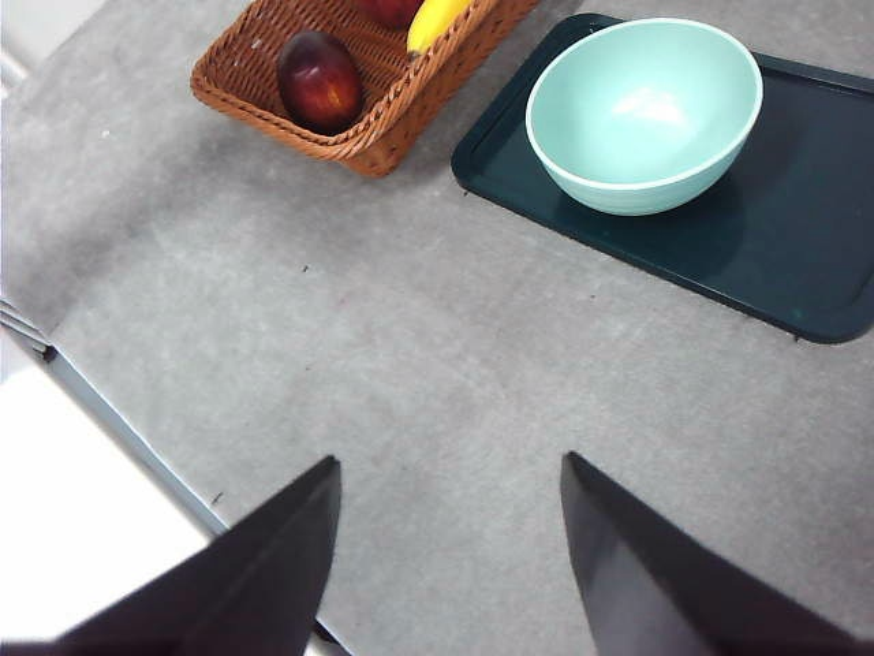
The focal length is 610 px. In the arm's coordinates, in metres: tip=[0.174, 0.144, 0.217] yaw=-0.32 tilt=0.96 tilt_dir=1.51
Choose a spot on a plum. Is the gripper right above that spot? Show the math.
Plum: pixel (318, 81)
Going straight down, the gripper lands at: (591, 604)
Offset right in the picture: about -0.138 m
Offset up in the picture: about 0.325 m
Picture right, in the arm's axes = (cos(yaw), sin(yaw)) = (cos(-0.32), sin(-0.32)) = (0.949, -0.315)
Picture up, in the arm's axes = (-sin(yaw), cos(yaw)) = (0.315, 0.949)
Move = offset right * picture right + offset up * picture up = -0.138 * (0.949, -0.315) + 0.325 * (0.315, 0.949) = (-0.029, 0.352) m
Target = tip + move = (0.174, 0.144) + (-0.029, 0.352) = (0.145, 0.496) m
Distance to move = sqrt((-0.029)^2 + 0.352^2) = 0.353 m
Lined up (within 0.02 m)? 0.353 >= 0.02, so no
